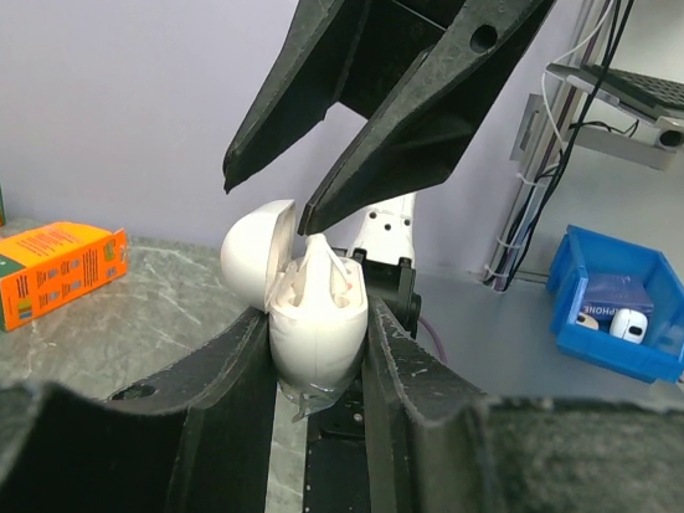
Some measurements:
Prompt: What depth would a depth sensor at the camera report for pixel (317, 468)?
Response: 445 millimetres

Prompt: How far off is pixel (317, 468) from pixel (554, 376)?
Response: 351 millimetres

Prompt: Of the two, pixel (35, 364) and pixel (500, 235), which one is farther back?
Response: pixel (500, 235)

Prompt: Between pixel (554, 376) and pixel (312, 249), which is nearer the lens?
Response: pixel (312, 249)

Prompt: In this picture, how far from the camera is pixel (553, 140)?
Response: 700 millimetres

